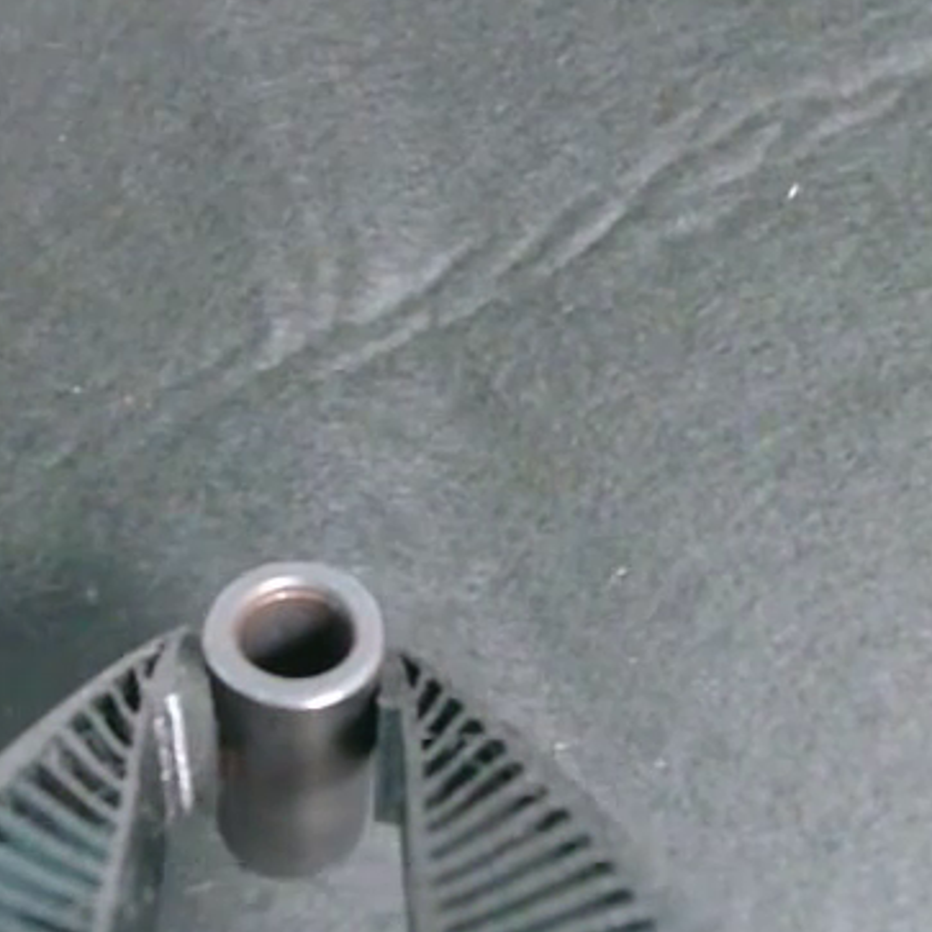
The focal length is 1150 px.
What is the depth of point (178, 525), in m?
0.196
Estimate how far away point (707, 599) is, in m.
0.186
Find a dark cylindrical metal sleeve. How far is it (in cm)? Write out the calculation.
Position in the image: (291, 776)
Edges: (216, 720), (378, 720)
Span in pixels = 378 − 216 = 162 px
Real span ≈ 1.7 cm
Distance from the camera = focal length × real span / span in pixels = 1150 × 1.7 / 162 = 12.1 cm
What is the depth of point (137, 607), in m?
0.194
